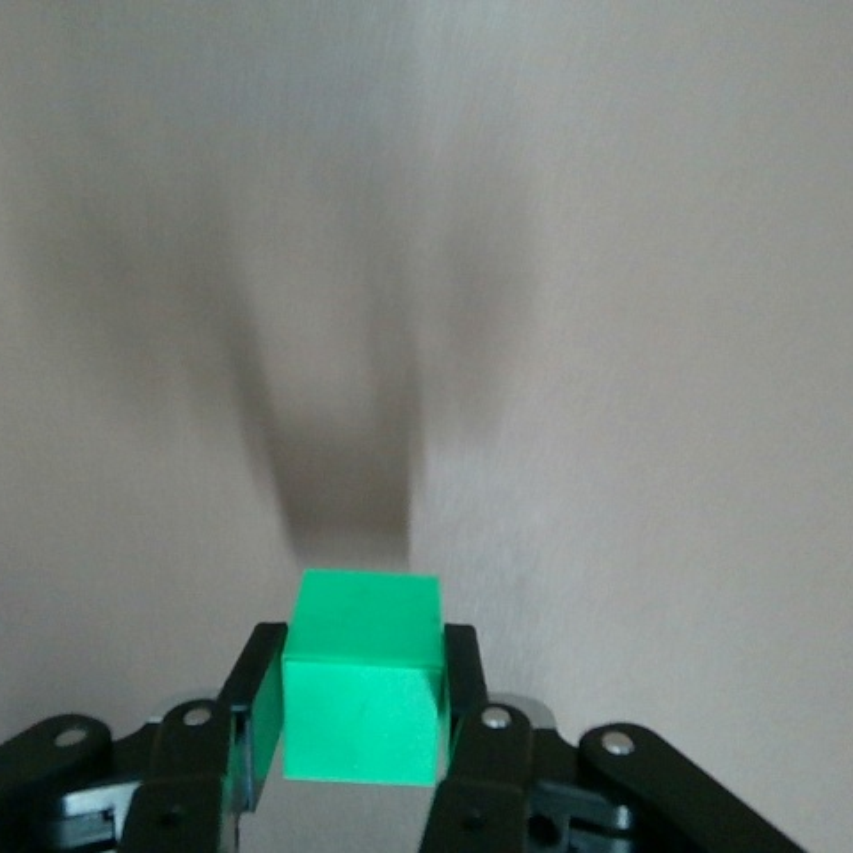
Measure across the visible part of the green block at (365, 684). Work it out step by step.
True span ~ 4.7 cm
Edges: (361, 782), (371, 572)
Apparent span = sqrt((371 - 361)**2 + (782 - 572)**2) = 210 px
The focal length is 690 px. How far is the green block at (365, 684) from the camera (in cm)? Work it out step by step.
Distance from the camera = focal length * true span / apparent span = 690 * 4.7 / 210 = 15.4 cm
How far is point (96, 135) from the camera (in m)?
0.18
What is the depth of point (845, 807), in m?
0.24
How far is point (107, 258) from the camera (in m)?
0.19
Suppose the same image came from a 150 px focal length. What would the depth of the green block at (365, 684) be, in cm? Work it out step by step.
Distance from the camera = focal length * true span / apparent span = 150 * 4.7 / 210 = 3.4 cm
